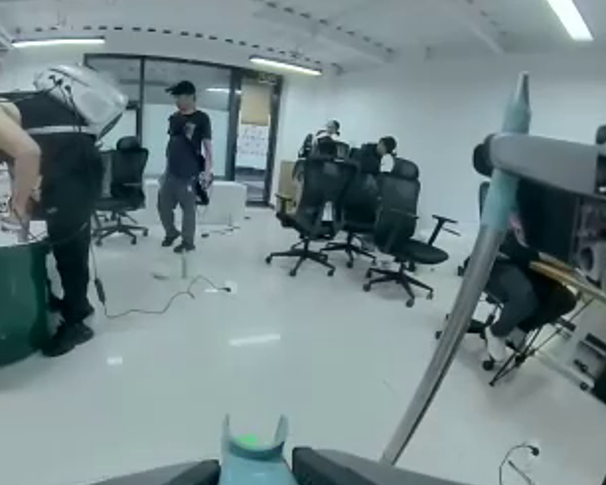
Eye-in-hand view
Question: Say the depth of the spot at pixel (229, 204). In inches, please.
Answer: 168.1

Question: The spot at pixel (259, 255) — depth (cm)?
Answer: 301.6

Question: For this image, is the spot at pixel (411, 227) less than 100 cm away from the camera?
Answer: No.

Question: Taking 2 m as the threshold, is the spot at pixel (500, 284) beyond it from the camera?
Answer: No.

